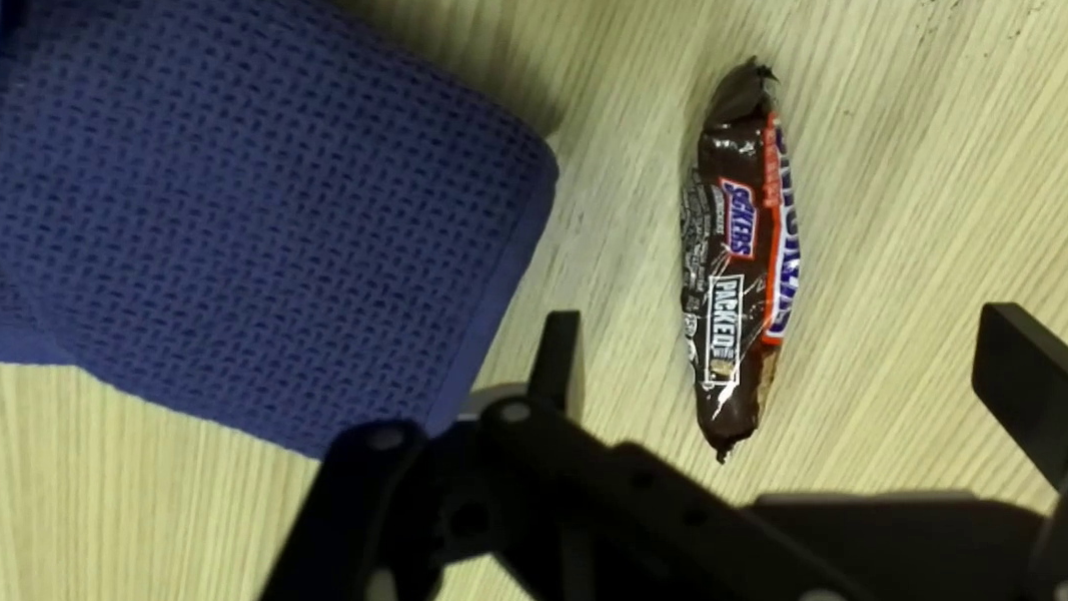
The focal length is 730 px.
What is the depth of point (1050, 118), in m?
0.218
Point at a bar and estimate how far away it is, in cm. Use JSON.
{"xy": [737, 272], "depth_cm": 21.5}
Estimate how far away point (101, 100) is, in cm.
17.8
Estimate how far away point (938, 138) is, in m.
0.221
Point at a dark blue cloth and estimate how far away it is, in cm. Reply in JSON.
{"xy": [244, 182], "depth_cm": 18.1}
